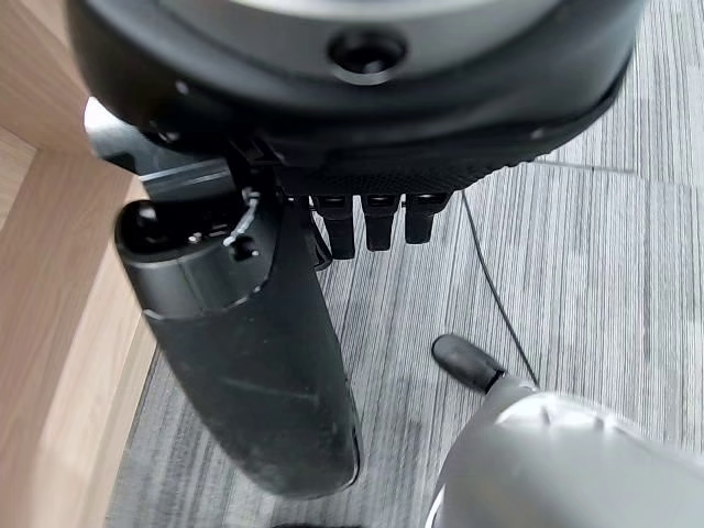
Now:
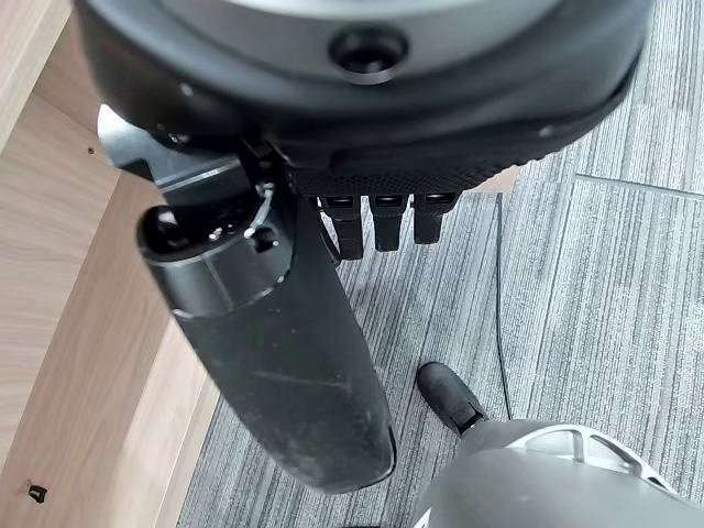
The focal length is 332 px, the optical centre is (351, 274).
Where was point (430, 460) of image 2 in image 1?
hidden
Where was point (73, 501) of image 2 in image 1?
out of view
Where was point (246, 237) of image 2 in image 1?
moved
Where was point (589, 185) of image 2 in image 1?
hidden
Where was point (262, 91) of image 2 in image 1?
on the gripper
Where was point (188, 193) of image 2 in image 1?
on the gripper
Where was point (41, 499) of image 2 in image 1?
out of view
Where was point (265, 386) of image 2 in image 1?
on the gripper
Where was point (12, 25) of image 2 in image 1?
out of view
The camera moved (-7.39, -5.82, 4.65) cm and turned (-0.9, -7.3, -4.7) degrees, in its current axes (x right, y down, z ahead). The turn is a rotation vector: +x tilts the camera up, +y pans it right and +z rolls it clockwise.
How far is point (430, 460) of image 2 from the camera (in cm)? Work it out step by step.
Match in image 1: hidden, so can't triangulate
Estimated depth ≈ 56.2 cm
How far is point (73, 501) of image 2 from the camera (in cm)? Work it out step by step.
Match in image 1: out of view, so can't triangulate
Estimated depth ≈ 38.8 cm
